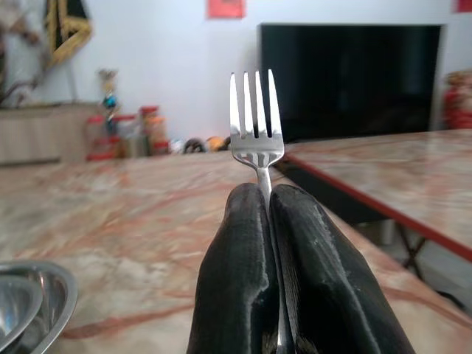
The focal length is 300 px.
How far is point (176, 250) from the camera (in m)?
0.378
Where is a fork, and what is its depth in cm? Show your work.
Position in the image: (261, 151)
Edge pixels: (231, 143), (282, 138)
Apparent size = sqrt((282 - 231)**2 + (143 - 138)**2) = 51 px
Physical size ~ 2.3 cm
Distance from the camera = focal length * physical size / apparent size = 300 * 2.3 / 51 = 13.5 cm
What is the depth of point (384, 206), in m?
0.494
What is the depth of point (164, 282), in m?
0.314
